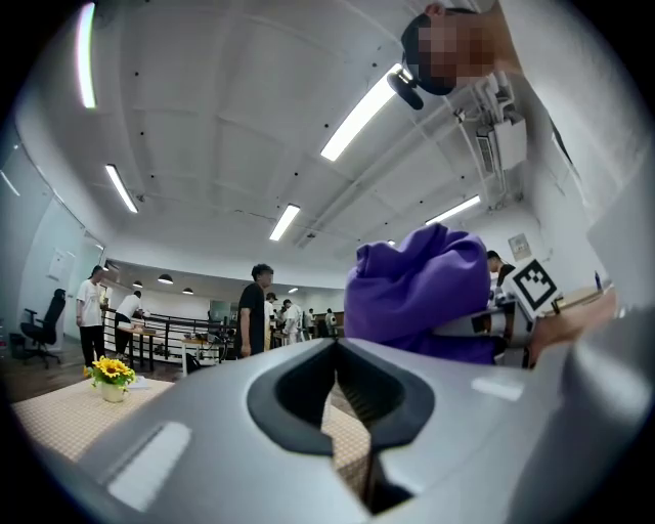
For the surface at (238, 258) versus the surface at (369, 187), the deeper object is the surface at (238, 258).
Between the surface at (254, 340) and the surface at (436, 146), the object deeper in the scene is the surface at (436, 146).
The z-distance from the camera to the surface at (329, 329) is 5.6 metres.
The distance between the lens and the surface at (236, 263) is 3.6 metres.
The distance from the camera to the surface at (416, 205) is 3.2 metres.
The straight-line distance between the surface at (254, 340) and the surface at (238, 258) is 2.9 metres.
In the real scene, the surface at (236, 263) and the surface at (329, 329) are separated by 4.0 metres, point to point.
